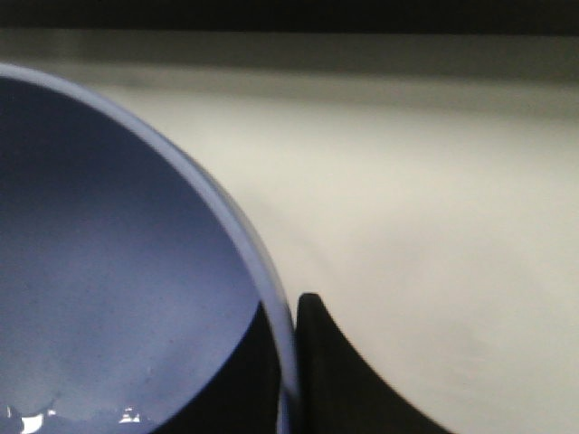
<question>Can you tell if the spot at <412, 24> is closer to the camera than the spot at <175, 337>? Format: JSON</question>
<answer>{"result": false}</answer>
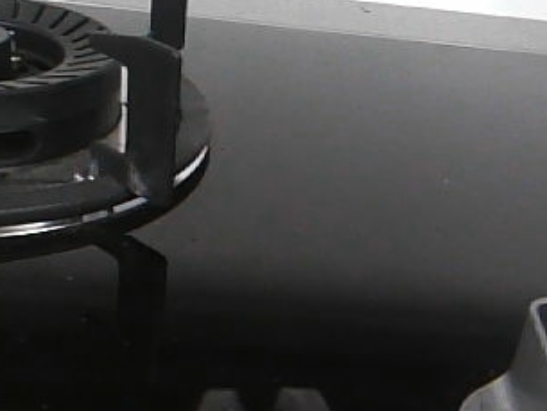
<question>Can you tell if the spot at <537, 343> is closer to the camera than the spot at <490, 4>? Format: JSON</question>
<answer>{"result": true}</answer>
